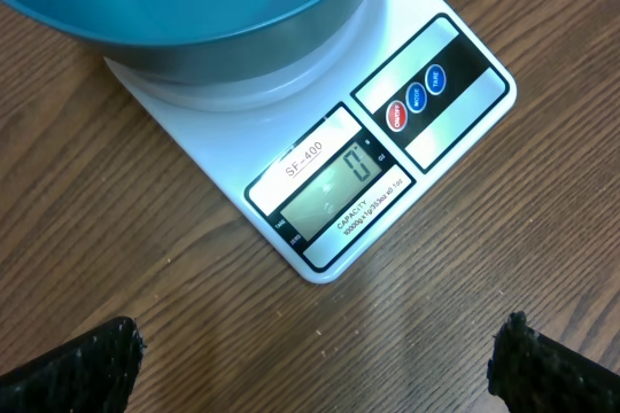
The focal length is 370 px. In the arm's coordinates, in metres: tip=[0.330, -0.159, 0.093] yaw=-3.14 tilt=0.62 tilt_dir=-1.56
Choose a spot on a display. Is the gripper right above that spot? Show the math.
Display: at (353, 170)
Going straight down, the gripper lands at: (322, 303)
Gap right in the picture ≈ 0.015 m
Gap up in the picture ≈ 0.066 m
Picture right, in the arm's axes = (cos(yaw), sin(yaw)) = (cos(-3.14), sin(-3.14)) = (-1.000, -0.002)
Picture up, in the arm's axes = (-sin(yaw), cos(yaw)) = (0.002, -1.000)
Move = gap right × picture right + gap up × picture up = 0.015 × (-1.000, -0.002) + 0.066 × (0.002, -1.000) = (-0.015, -0.066) m
New position = tip + move = (0.330, -0.159) + (-0.015, -0.066) = (0.315, -0.225) m
Distance to move = √((-0.015)² + (-0.066)²) = 0.068 m
Lined up (within 0.02 m)? 0.068 ≥ 0.02, so no
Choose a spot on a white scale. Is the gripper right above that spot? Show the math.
White scale: at (325, 139)
Going straight down, the gripper lands at: (322, 303)
Gap right in the picture ≈ 0.001 m
Gap up in the picture ≈ 0.080 m
Picture right, in the arm's axes = (cos(yaw), sin(yaw)) = (cos(-3.14), sin(-3.14)) = (-1.000, -0.002)
Picture up, in the arm's axes = (-sin(yaw), cos(yaw)) = (0.002, -1.000)
Move = gap right × picture right + gap up × picture up = 0.001 × (-1.000, -0.002) + 0.080 × (0.002, -1.000) = (-0.001, -0.080) m
New position = tip + move = (0.330, -0.159) + (-0.001, -0.080) = (0.329, -0.239) m
Distance to move = √((-0.001)² + (-0.080)²) = 0.080 m
Lined up (within 0.02 m)? 0.080 ≥ 0.02, so no
